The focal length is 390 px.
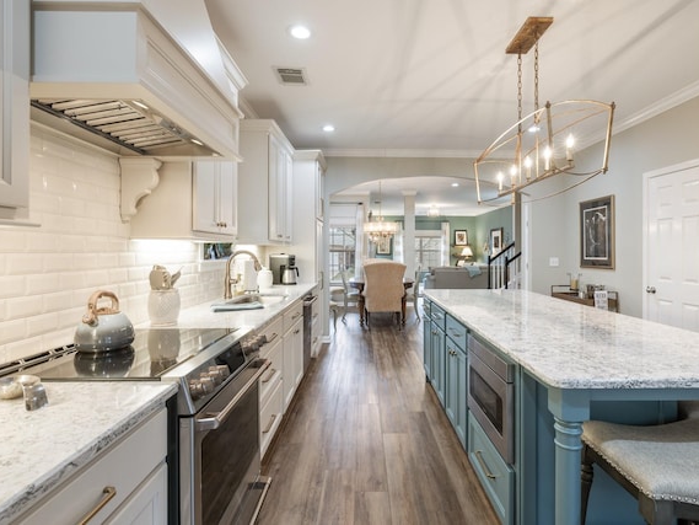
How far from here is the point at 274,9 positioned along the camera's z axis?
7.48 feet

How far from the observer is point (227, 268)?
3.03 m

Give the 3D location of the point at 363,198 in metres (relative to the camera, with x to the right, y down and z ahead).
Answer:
(0.34, -1.52, 9.34)

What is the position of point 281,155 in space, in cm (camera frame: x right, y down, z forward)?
(-67, -107, 396)

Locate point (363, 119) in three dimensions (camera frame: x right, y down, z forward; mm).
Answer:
(149, -1500, 4127)

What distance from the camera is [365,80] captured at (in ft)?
10.5

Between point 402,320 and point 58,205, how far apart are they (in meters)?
5.52

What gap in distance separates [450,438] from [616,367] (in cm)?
159

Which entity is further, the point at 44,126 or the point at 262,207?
the point at 262,207

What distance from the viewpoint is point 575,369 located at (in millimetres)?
1232

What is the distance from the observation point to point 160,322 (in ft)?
6.59

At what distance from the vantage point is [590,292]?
4.72m

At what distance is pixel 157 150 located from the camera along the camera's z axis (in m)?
1.91

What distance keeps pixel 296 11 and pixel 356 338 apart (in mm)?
4270

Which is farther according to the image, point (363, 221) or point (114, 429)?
point (363, 221)

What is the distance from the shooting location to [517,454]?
1.50m

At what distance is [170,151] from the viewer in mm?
1891

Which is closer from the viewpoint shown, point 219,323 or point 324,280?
point 219,323

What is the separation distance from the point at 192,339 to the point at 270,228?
1.98m

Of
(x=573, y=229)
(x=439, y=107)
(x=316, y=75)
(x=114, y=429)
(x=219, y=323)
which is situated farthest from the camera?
(x=573, y=229)

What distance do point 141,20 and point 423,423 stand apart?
2.76 meters

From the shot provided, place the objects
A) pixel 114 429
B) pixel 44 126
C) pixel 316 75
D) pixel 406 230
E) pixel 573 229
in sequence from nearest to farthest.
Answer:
pixel 114 429 → pixel 44 126 → pixel 316 75 → pixel 573 229 → pixel 406 230

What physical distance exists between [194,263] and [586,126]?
448cm
